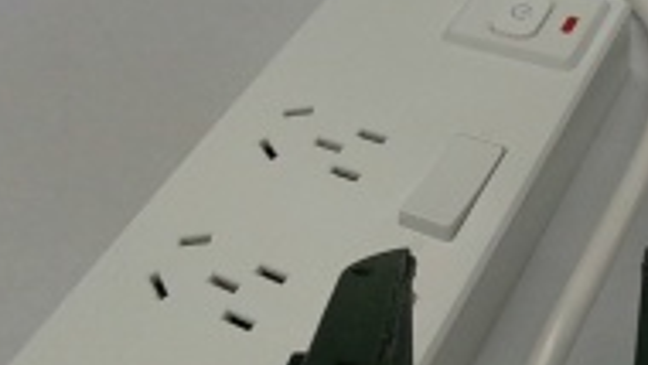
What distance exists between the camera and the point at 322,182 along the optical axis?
18.3 cm

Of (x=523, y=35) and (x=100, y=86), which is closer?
(x=523, y=35)

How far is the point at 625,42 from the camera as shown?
0.199m

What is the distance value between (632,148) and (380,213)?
7.6 centimetres

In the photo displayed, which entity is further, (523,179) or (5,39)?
(5,39)

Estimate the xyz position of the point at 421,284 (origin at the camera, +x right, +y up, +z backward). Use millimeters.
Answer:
(21, -22, -156)

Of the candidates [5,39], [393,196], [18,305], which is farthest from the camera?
[5,39]

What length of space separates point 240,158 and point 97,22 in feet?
0.428

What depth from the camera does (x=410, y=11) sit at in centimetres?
21.6

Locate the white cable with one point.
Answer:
(595, 260)

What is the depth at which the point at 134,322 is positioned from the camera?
171mm

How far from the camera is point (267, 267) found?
17.1 cm

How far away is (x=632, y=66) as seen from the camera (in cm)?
21.4

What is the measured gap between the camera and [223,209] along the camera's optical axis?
186 mm

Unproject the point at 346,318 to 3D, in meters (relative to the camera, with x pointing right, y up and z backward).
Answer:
(0.003, -0.015, -0.084)

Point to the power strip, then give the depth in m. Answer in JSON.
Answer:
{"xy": [257, 260], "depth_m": 0.173}

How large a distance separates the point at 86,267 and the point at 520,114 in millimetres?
127

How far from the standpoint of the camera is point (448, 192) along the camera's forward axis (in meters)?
0.168

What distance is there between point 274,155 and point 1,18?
0.172 m
